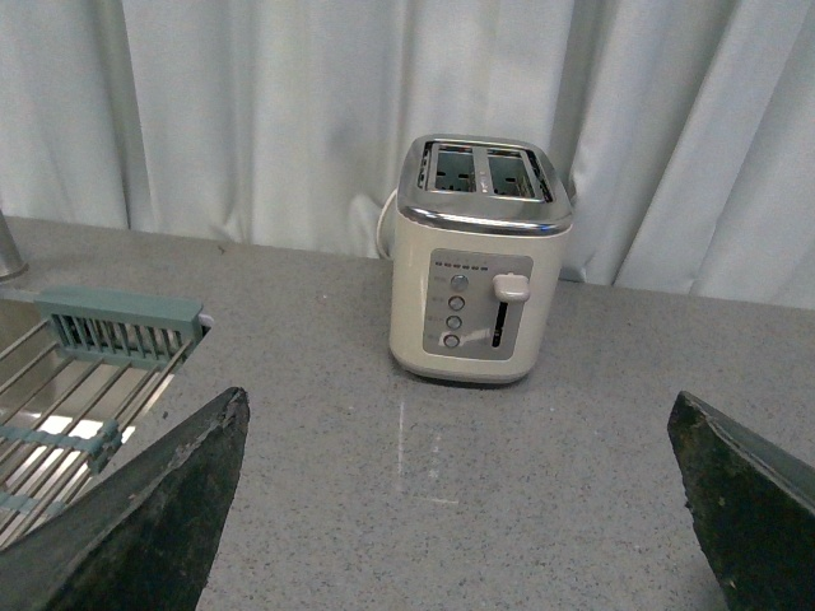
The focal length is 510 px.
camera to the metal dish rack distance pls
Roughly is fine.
Approximately 60 cm
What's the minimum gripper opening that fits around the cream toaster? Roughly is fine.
Approximately 14 cm
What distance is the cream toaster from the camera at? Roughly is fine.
Approximately 40 cm
